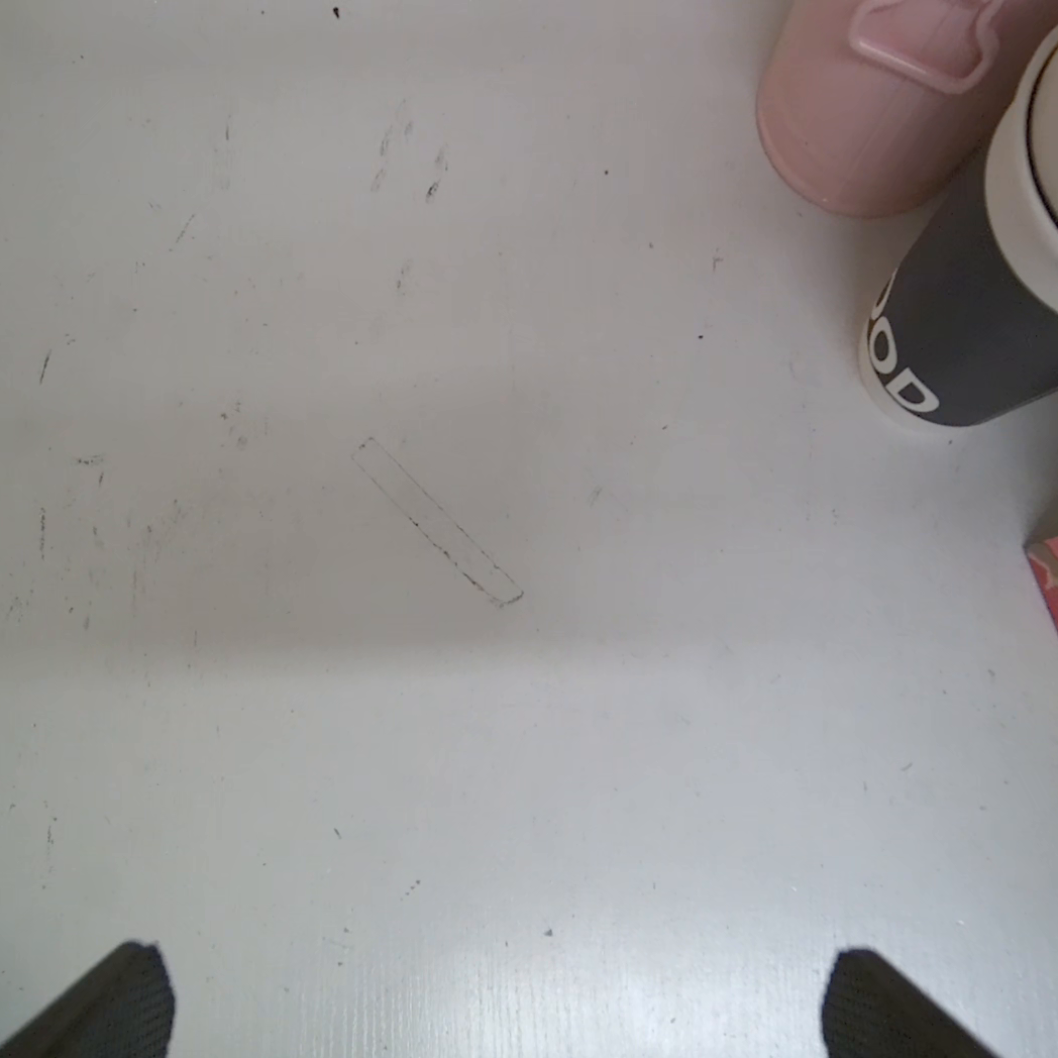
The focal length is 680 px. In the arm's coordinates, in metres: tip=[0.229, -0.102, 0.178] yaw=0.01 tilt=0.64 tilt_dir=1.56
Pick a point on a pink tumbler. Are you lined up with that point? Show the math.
Pink tumbler: at (893, 78)
Spot straight below the gripper: (489, 821)
Offset right in the picture ≈ 0.138 m
Offset up in the picture ≈ 0.239 m
Picture right, in the arm's axes = (cos(yaw), sin(yaw)) = (cos(0.01), sin(0.01)) = (1.000, 0.010)
Picture up, in the arm's axes = (-sin(yaw), cos(yaw)) = (-0.010, 1.000)
Move = offset right × picture right + offset up × picture up = 0.138 × (1.000, 0.010) + 0.239 × (-0.010, 1.000) = (0.136, 0.240) m
Target = tip + move = (0.229, -0.102) + (0.136, 0.240) = (0.365, 0.138) m
Distance to move = √(0.136² + 0.240²) = 0.276 m
Lined up (within 0.02 m)? 0.276 ≥ 0.02, so no
